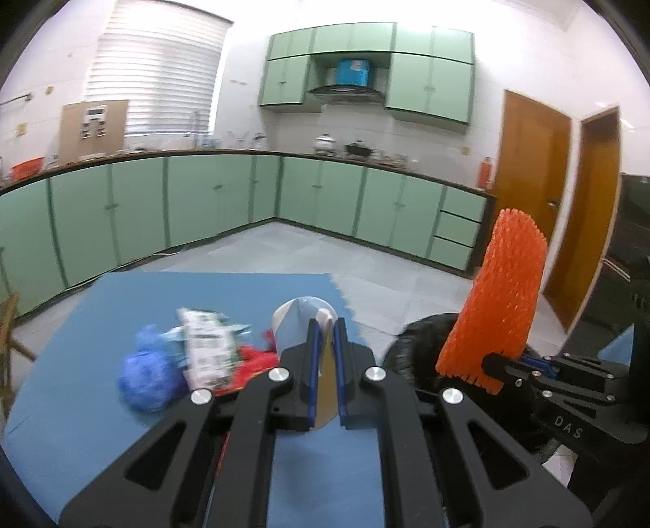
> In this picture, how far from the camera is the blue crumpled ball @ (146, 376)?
19.1 centimetres
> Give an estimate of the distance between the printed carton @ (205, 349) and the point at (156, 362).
6.2 centimetres
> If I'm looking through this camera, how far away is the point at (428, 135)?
226.2 centimetres
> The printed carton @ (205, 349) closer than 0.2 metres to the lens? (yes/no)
No
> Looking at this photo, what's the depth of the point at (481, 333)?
12.4 centimetres
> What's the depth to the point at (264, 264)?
176.6 centimetres
